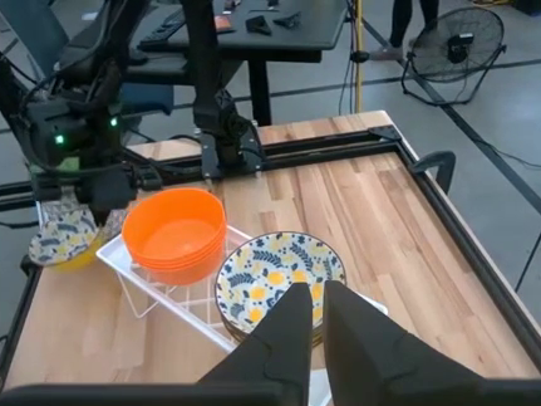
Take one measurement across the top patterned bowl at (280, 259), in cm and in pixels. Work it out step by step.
Physical size ≈ 12.6 cm
Opposite edges: (216, 286), (345, 277)
Size in pixels = √((345 - 216)² + (286 - 277)²) = 129 px
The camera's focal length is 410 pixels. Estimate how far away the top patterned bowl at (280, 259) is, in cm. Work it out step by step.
Distance = focal length × physical size / size in pixels = 410 × 12.6 / 129 = 40.0 cm
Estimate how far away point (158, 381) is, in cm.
55.6
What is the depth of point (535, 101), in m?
2.720
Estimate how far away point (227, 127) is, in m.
0.794
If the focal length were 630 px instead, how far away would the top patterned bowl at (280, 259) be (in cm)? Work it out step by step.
Distance = focal length × physical size / size in pixels = 630 × 12.6 / 129 = 61.5 cm
